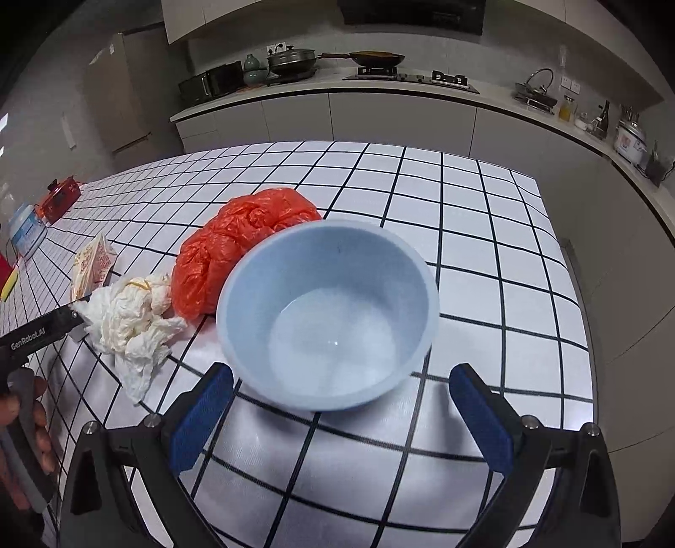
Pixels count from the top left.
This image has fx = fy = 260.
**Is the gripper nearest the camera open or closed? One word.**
Open

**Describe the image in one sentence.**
A gripper is poised over a kitchen table with a checked white cloth, facing a light blue basin with crumpled red and white plastic bags beside it and a counter with a stove behind.

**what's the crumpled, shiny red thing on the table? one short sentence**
It looks like a red plastic bag.

**Which is closer: point (356, 154), the point at (131, 315)?**
The point at (131, 315).

